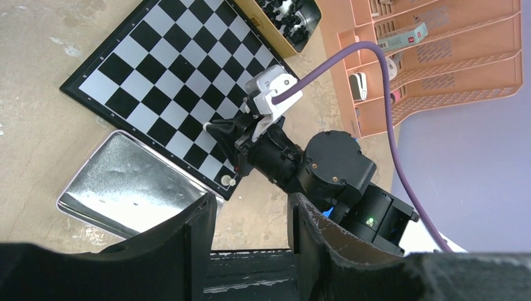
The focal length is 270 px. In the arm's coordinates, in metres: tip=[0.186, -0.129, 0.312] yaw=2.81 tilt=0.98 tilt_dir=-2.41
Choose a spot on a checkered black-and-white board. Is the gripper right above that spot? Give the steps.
Checkered black-and-white board: pixel (161, 79)
Where the gripper would land: (139, 166)
Gap right in the picture ≈ 0.026 m
Gap up in the picture ≈ 0.125 m
Picture right, in the arm's axes = (cos(yaw), sin(yaw)) = (cos(2.81), sin(2.81)) = (-0.946, 0.326)
Picture up, in the arm's axes = (-sin(yaw), cos(yaw)) = (-0.326, -0.946)
Move = gap right * picture right + gap up * picture up = 0.026 * (-0.946, 0.326) + 0.125 * (-0.326, -0.946) = (-0.065, -0.110) m
Target = tip + move = (0.186, -0.129) + (-0.065, -0.110) = (0.121, -0.239) m
Length of the move = sqrt((-0.065)^2 + (-0.110)^2) = 0.128 m
Lined up (within 0.02 m)? 0.128 >= 0.02, so no
